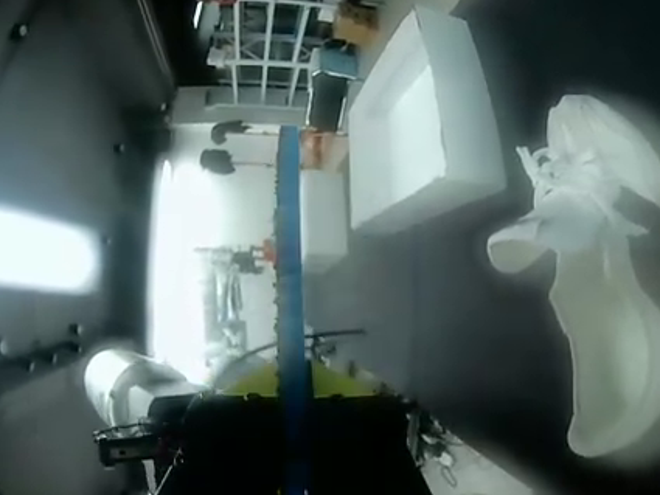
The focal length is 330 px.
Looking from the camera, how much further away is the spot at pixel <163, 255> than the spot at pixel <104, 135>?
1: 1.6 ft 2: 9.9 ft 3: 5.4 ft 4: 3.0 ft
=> 4: 3.0 ft
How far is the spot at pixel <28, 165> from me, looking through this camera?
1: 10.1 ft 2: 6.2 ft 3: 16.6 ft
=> 2: 6.2 ft
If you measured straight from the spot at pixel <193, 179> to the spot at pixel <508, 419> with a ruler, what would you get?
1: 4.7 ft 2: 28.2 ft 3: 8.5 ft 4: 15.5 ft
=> 4: 15.5 ft
